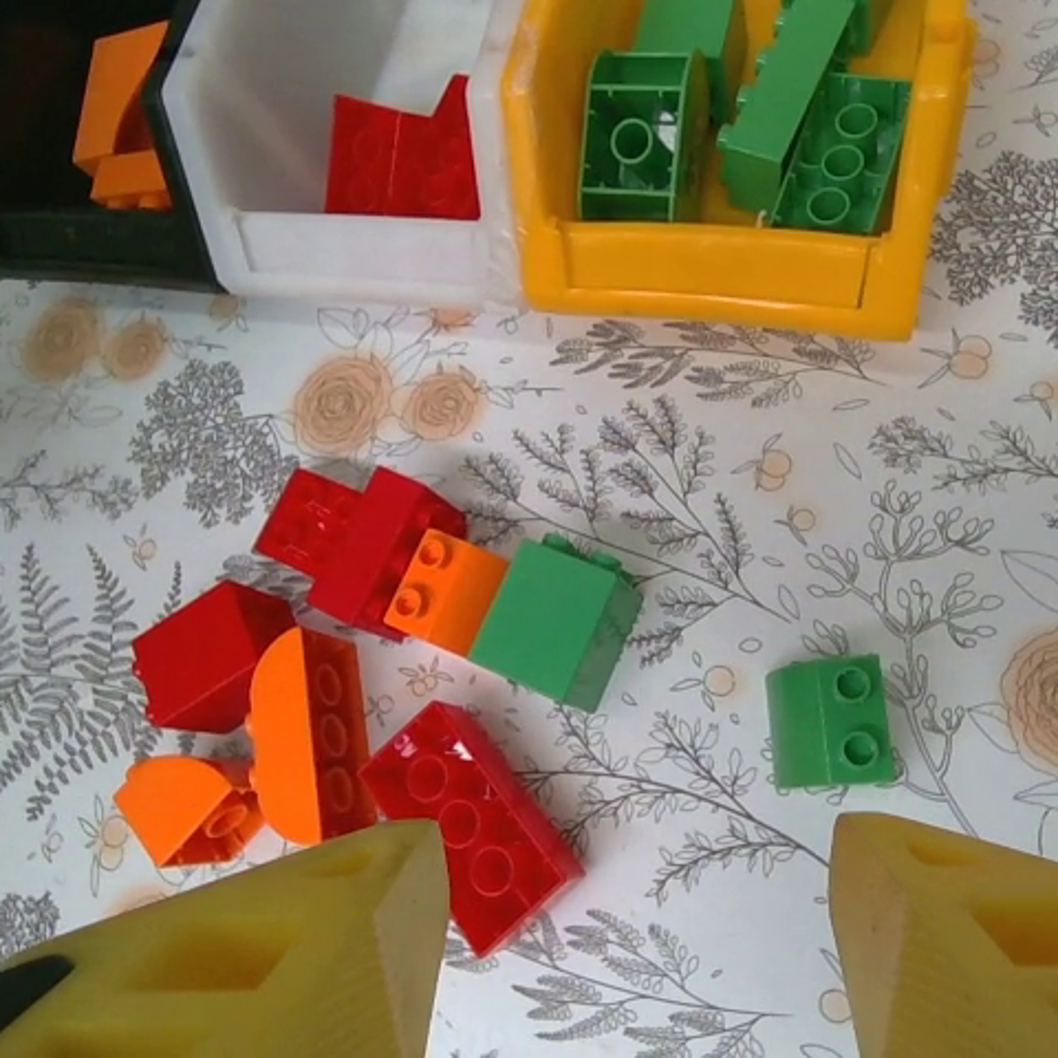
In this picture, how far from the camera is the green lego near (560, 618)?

It's 23.8 cm away.

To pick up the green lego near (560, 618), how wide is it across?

Close to 4.0 cm.

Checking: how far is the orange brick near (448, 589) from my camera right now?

Around 25.2 cm.

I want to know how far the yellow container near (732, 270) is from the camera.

Around 24.8 cm.

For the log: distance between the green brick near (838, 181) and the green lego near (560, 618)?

About 16.0 cm, straight-line.

